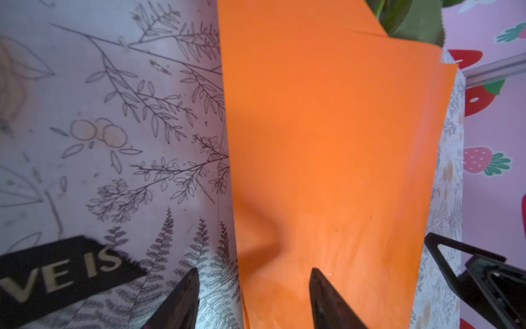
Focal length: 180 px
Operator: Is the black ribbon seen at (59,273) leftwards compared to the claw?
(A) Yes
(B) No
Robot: A
